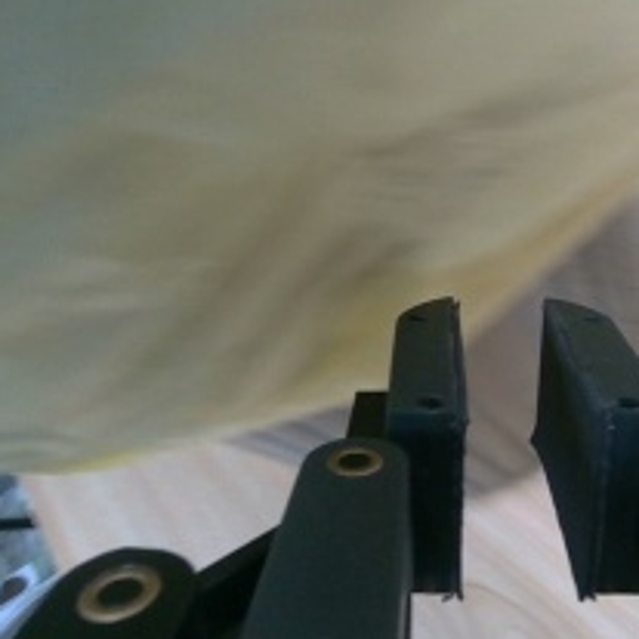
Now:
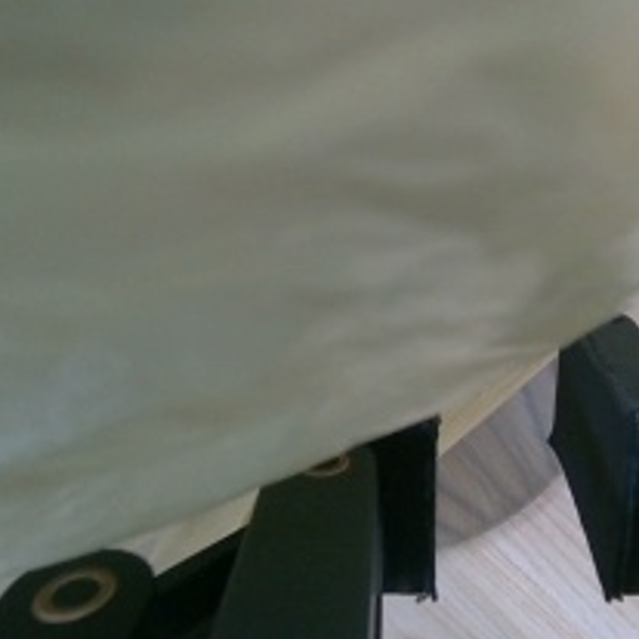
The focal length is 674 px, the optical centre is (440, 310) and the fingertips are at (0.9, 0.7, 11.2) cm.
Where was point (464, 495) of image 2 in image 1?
[483, 451]
